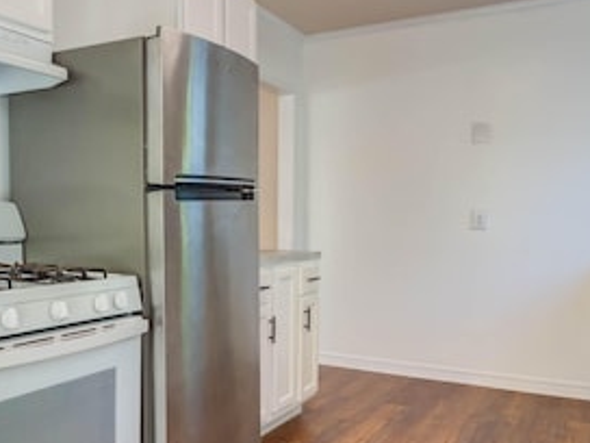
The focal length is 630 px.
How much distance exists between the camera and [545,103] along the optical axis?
407cm

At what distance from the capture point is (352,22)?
14.5ft

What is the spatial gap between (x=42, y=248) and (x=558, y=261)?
312cm

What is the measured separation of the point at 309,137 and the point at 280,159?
0.29 meters

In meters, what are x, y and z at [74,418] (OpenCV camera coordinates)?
(-0.64, 0.57, 1.73)

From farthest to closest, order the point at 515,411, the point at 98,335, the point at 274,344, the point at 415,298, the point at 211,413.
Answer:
the point at 415,298, the point at 515,411, the point at 274,344, the point at 211,413, the point at 98,335

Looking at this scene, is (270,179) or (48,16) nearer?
(48,16)

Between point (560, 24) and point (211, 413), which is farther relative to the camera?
point (560, 24)

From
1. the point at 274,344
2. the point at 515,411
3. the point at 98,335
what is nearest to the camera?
the point at 98,335

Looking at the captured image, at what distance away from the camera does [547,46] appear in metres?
4.07

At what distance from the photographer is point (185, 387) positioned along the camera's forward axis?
6.94ft

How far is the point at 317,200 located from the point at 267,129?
67cm

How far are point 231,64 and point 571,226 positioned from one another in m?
2.58

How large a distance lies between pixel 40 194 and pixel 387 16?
290 centimetres

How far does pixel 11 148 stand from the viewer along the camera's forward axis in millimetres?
2249

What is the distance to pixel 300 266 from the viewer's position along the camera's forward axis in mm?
3372

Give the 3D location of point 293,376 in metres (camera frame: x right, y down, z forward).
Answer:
(-0.02, 0.81, 3.28)

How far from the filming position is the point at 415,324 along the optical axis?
4.39m

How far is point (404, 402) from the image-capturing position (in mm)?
3788

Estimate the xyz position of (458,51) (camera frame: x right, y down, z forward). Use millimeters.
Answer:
(1047, -1118, 4284)

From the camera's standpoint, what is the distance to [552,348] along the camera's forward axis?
4.06 meters

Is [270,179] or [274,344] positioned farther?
[270,179]

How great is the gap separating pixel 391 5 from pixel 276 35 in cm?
78
